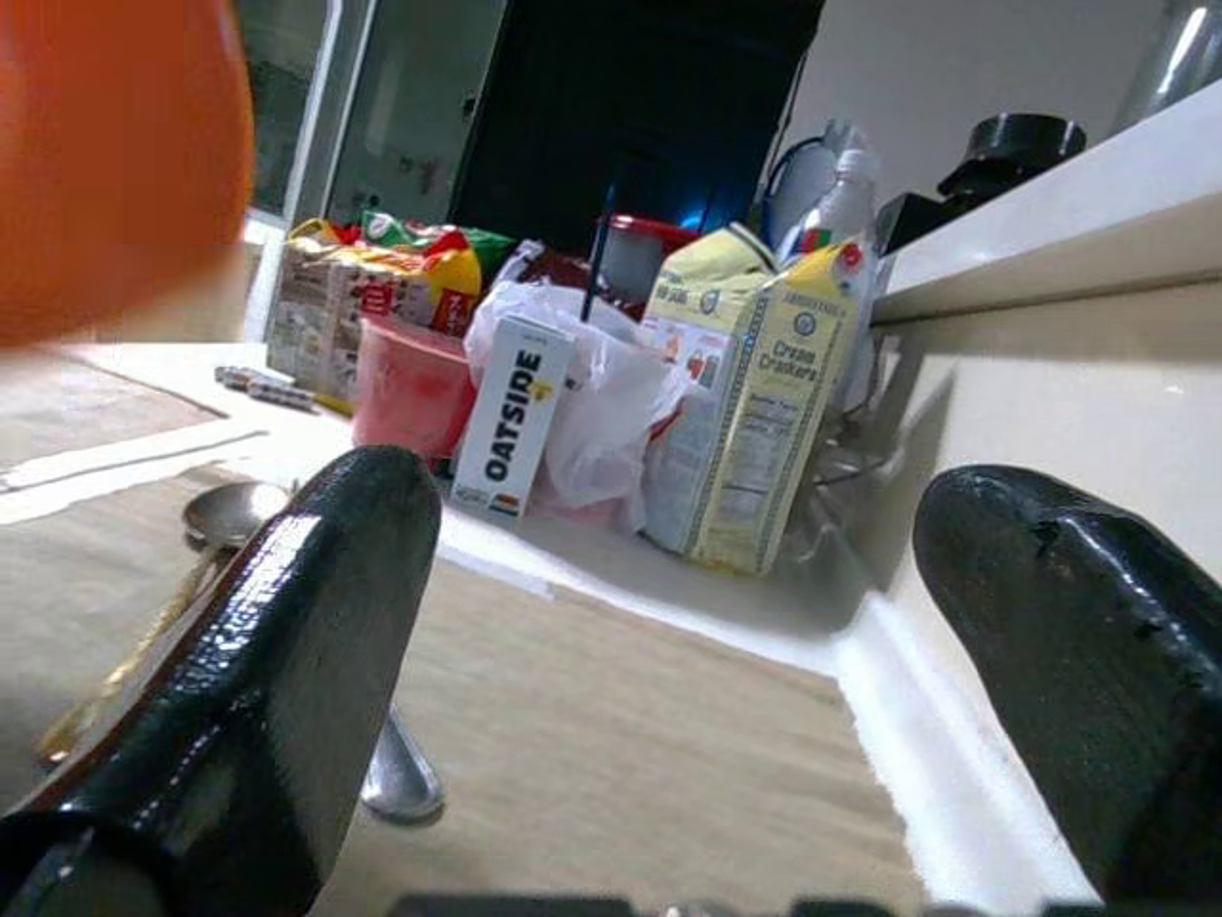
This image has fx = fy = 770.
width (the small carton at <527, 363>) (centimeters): 4.6
